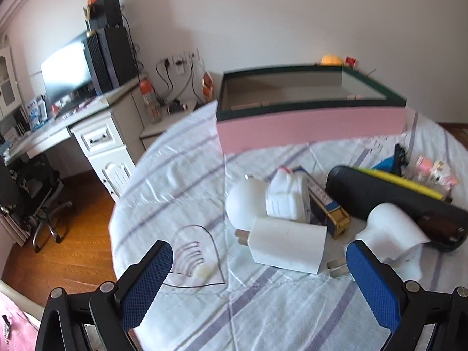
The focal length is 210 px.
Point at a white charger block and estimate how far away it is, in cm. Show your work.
Position in the image: (276, 242)
Opposite edges: (247, 237), (323, 250)
Span in the image = √((323 − 247)² + (250 − 237)²) = 77 px
Physical span ≈ 5.0 cm
Depth = focal length × physical span / span in the image = 210 × 5.0 / 77 = 13.6 cm
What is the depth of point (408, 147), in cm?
24.7
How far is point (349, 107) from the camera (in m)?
0.246
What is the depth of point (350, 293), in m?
0.124
